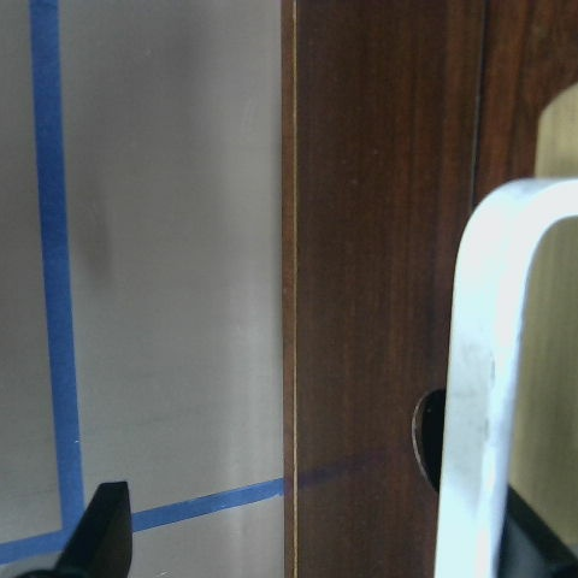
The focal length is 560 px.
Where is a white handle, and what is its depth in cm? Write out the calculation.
Pixel: (477, 361)
Edge pixels: (437, 532), (555, 179)
Size in the image = √((555 − 437)² + (532 − 179)²) = 372 px
Real size ≈ 8.2 cm
Distance from the camera = focal length × real size / size in the image = 560 × 8.2 / 372 = 12.3 cm
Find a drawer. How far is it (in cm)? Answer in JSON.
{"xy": [512, 110], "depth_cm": 14.7}
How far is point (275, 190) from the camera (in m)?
0.263
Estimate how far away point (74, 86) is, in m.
0.218
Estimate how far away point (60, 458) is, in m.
0.242
